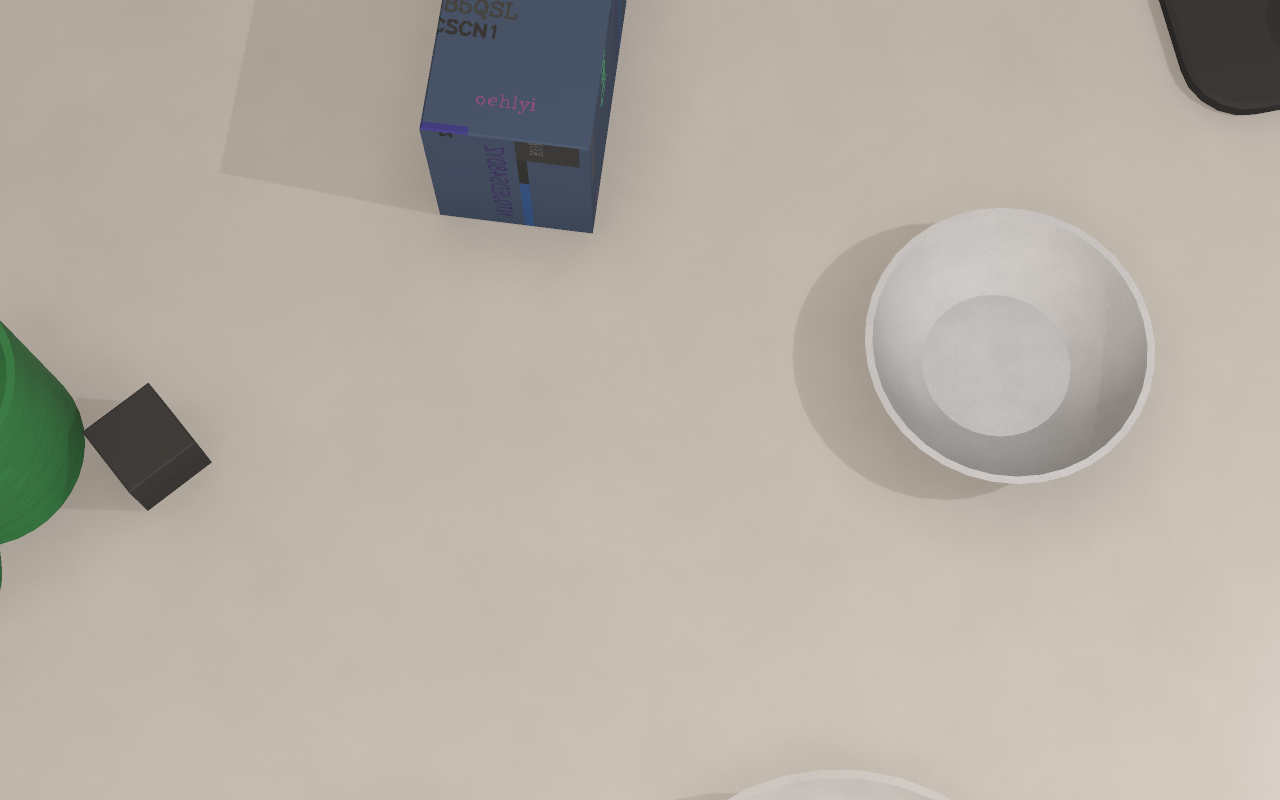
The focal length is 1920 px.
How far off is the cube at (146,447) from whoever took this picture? Around 29 inches
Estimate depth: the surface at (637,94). Around 32 inches
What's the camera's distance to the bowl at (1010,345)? Around 31 inches
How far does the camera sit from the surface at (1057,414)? Around 31 inches
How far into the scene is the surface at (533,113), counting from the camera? Around 29 inches
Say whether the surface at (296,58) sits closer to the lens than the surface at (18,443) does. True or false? False
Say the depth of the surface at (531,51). Around 29 inches
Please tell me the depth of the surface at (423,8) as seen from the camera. Around 33 inches
